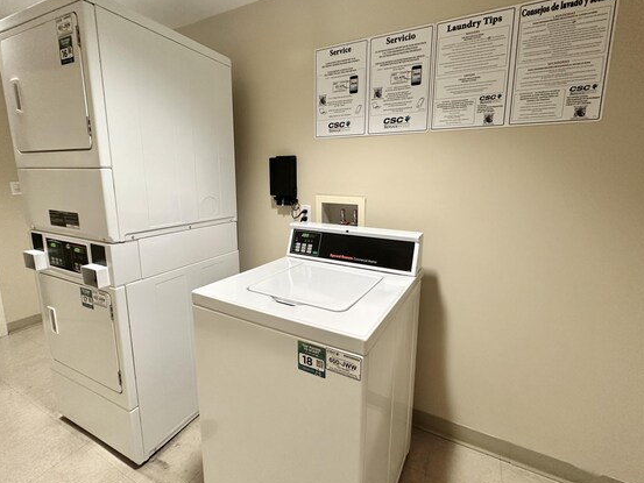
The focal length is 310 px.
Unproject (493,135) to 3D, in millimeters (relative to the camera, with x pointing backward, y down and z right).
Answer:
(-1305, -471, 758)

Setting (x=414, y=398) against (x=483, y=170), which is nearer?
(x=483, y=170)

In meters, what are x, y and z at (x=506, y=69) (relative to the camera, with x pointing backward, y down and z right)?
(-1.22, -0.72, 0.77)

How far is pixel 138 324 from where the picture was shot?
1.39 metres

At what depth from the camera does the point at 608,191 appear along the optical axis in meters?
1.15

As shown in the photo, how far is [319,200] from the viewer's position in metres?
1.78

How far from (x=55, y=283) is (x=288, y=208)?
122 centimetres

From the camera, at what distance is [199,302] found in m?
1.07

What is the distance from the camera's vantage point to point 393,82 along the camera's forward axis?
145 cm

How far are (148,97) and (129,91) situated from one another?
0.08m

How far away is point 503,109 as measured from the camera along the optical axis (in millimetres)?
1261

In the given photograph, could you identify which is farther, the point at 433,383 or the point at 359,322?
the point at 433,383

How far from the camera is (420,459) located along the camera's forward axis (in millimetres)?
1549

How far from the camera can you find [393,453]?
48.2 inches

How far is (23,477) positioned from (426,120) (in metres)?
2.45

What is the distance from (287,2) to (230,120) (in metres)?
0.72

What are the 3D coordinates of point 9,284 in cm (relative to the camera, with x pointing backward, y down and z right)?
(-274, 36, -268)

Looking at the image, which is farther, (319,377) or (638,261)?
(638,261)

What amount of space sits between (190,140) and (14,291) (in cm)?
254

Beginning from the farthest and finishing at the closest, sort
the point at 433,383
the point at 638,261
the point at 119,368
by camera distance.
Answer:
the point at 433,383 > the point at 119,368 > the point at 638,261

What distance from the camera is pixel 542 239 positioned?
1.29 meters

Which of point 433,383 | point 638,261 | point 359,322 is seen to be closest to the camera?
point 359,322

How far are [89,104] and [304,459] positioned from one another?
1436 mm
